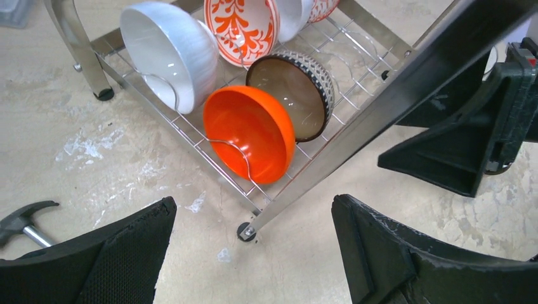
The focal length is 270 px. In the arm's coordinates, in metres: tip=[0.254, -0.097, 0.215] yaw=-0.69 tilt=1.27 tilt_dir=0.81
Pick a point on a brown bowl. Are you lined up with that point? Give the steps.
Brown bowl: at (286, 73)
Where the gripper would land if it went straight down: (225, 243)
Offset right in the picture ~ 0.043 m
Offset up in the picture ~ 0.172 m
Picture right, in the arm's axes = (cos(yaw), sin(yaw)) = (cos(-0.69), sin(-0.69)) = (0.771, -0.637)
Picture up, in the arm's axes = (-sin(yaw), cos(yaw)) = (0.637, 0.771)
Move = offset right * picture right + offset up * picture up = 0.043 * (0.771, -0.637) + 0.172 * (0.637, 0.771) = (0.143, 0.105) m
Target = tip + move = (0.254, -0.097) + (0.143, 0.105) = (0.397, 0.008) m
Length of the move = sqrt(0.143**2 + 0.105**2) = 0.177 m
Lined up (within 0.02 m)? 0.177 >= 0.02, so no
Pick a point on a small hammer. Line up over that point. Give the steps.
Small hammer: at (17, 224)
Where the gripper would land if it went straight down: (225, 243)
Offset right in the picture ~ -0.211 m
Offset up in the picture ~ 0.009 m
Picture right, in the arm's axes = (cos(yaw), sin(yaw)) = (cos(-0.69), sin(-0.69)) = (0.771, -0.637)
Picture up, in the arm's axes = (-sin(yaw), cos(yaw)) = (0.637, 0.771)
Move = offset right * picture right + offset up * picture up = -0.211 * (0.771, -0.637) + 0.009 * (0.637, 0.771) = (-0.157, 0.141) m
Target = tip + move = (0.254, -0.097) + (-0.157, 0.141) = (0.097, 0.044) m
Length of the move = sqrt((-0.157)**2 + 0.141**2) = 0.211 m
Lined up before the move (within 0.02 m)? 0.211 >= 0.02, so no
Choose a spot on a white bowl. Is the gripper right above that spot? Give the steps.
White bowl: at (170, 41)
Where the gripper would land if it went straight down: (225, 243)
Offset right in the picture ~ -0.074 m
Offset up in the picture ~ 0.153 m
Picture right, in the arm's axes = (cos(yaw), sin(yaw)) = (cos(-0.69), sin(-0.69)) = (0.771, -0.637)
Picture up, in the arm's axes = (-sin(yaw), cos(yaw)) = (0.637, 0.771)
Move = offset right * picture right + offset up * picture up = -0.074 * (0.771, -0.637) + 0.153 * (0.637, 0.771) = (0.040, 0.165) m
Target = tip + move = (0.254, -0.097) + (0.040, 0.165) = (0.294, 0.068) m
Length of the move = sqrt(0.040**2 + 0.165**2) = 0.170 m
Lined up (within 0.02 m)? 0.170 >= 0.02, so no
